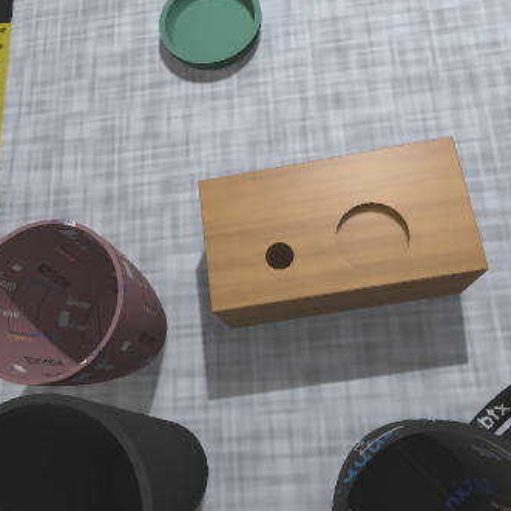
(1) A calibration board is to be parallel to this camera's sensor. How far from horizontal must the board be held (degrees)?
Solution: 18
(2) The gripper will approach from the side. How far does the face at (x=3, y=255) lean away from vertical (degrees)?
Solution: 1
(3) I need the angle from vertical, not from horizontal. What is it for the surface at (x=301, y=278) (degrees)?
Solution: 90
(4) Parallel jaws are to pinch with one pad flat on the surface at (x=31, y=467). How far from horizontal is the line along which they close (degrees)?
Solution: 6
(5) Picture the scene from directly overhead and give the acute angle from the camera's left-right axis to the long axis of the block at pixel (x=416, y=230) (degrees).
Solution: 7
